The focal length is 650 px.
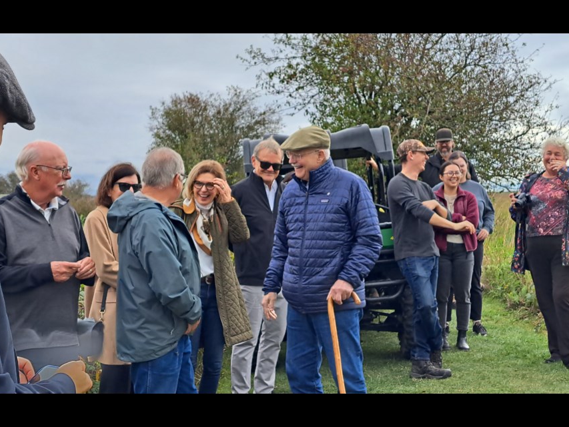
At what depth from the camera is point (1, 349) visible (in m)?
1.31

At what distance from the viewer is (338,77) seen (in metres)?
14.2

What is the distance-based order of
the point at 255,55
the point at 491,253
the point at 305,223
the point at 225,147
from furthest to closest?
the point at 225,147 > the point at 255,55 > the point at 491,253 > the point at 305,223

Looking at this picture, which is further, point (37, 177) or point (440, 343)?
point (440, 343)

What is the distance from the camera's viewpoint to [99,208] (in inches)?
172

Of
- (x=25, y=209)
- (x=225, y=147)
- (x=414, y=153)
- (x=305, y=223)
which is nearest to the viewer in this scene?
(x=25, y=209)

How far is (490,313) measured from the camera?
9.05 m

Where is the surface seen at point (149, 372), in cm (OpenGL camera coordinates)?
(-72, -84, -343)

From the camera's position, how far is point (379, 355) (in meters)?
6.73

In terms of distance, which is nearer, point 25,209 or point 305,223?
point 25,209

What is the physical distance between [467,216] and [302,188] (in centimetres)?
312

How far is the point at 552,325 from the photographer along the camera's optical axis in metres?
6.42

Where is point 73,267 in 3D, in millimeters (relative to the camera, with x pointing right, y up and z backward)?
(-1189, -306, -3623)

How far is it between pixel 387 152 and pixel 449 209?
92 centimetres

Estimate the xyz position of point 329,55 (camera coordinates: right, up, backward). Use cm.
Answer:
(102, 355, -1459)

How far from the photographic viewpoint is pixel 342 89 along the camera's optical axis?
14297mm

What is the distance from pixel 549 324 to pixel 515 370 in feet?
2.00

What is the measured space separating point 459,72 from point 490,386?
9.54m

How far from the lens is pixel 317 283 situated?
13.6 ft

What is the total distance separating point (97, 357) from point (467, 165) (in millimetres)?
4868

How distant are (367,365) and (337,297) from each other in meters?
2.58

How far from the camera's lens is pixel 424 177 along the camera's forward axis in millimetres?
7827

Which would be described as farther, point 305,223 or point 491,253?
point 491,253
